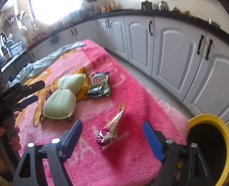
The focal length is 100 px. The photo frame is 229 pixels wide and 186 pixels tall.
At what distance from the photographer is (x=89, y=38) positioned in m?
1.441

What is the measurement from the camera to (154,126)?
5.58 inches

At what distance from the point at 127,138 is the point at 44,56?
5.727 ft

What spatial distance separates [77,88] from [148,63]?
80.5cm

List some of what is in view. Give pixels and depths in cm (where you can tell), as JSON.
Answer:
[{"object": "dark packet", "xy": [99, 86], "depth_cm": 21.5}, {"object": "pink-purple wrapper", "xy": [111, 131], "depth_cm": 12.9}, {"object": "yellow-rimmed bin", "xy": [222, 135]}]

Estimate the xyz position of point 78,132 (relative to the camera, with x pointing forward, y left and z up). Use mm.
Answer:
(95, 40, -45)

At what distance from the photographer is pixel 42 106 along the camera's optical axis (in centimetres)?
21.8

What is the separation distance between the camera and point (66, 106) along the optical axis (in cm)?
16.5

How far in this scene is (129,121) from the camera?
0.154m

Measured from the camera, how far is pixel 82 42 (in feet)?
1.886

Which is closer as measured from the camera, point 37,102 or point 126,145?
point 126,145

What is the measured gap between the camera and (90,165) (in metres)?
0.114

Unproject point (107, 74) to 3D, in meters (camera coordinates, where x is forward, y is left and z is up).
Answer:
(0.236, 0.016, 0.048)

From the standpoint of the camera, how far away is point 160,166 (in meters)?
0.095

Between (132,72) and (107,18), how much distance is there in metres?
0.831

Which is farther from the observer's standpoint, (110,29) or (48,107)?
(110,29)

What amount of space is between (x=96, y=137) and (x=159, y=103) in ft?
0.454

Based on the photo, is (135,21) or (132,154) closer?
(132,154)
